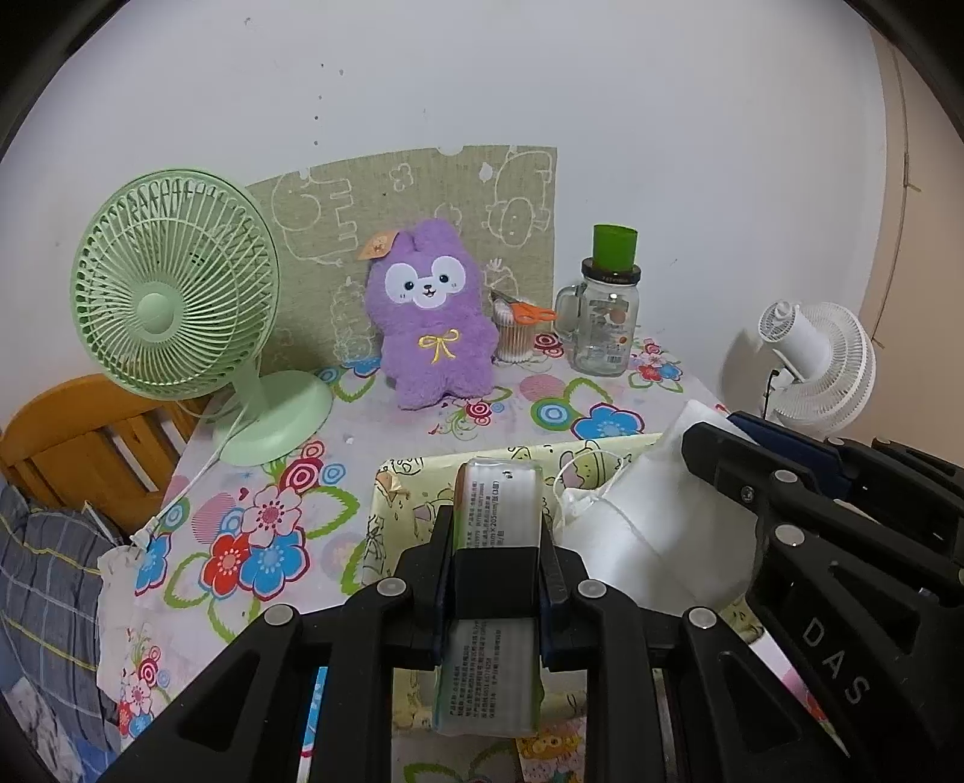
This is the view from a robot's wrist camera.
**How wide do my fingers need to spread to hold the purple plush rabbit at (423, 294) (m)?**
Approximately 0.12m.

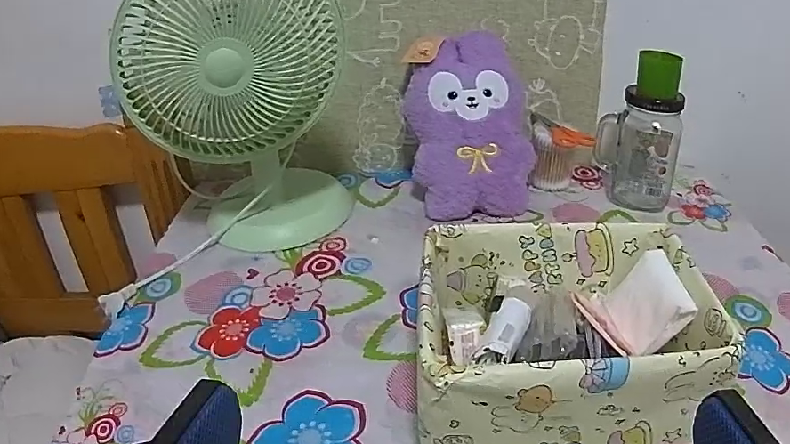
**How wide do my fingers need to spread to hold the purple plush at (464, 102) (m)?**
Approximately 0.12m.

